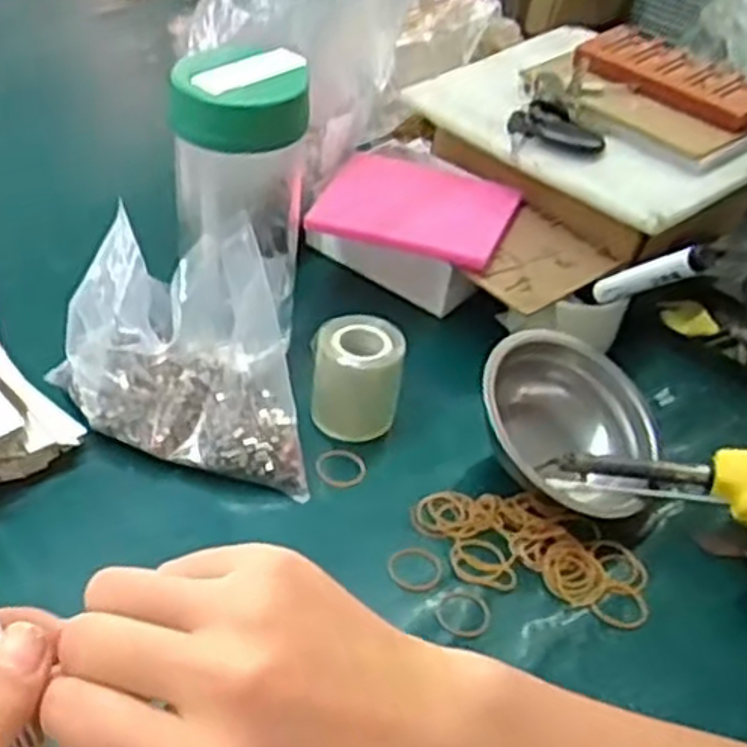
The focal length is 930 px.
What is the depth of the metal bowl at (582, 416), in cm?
58.9
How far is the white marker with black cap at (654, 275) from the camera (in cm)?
64.4
